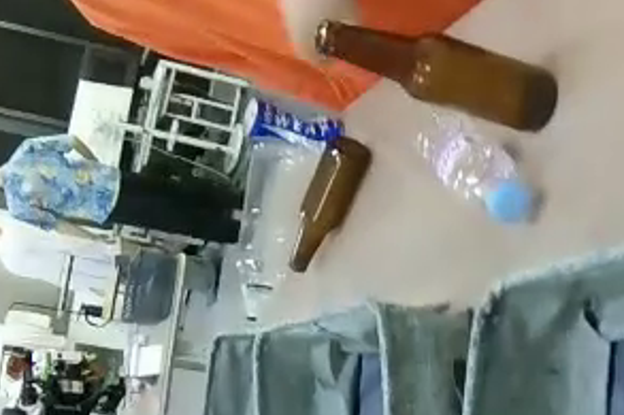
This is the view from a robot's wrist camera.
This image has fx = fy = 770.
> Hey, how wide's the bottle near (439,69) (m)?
0.05
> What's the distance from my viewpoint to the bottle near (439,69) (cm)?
55
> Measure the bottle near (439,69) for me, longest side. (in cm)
19
